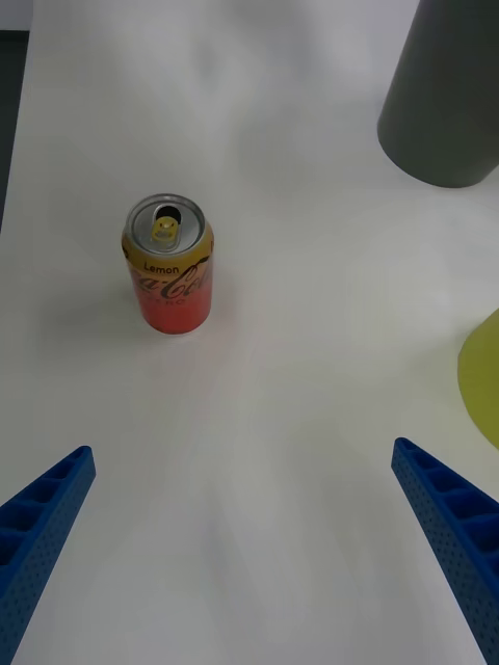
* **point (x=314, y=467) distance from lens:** 339 mm
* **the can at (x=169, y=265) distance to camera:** 274 mm
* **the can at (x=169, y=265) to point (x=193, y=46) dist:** 450 mm
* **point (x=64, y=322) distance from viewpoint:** 364 mm
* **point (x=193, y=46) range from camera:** 554 mm
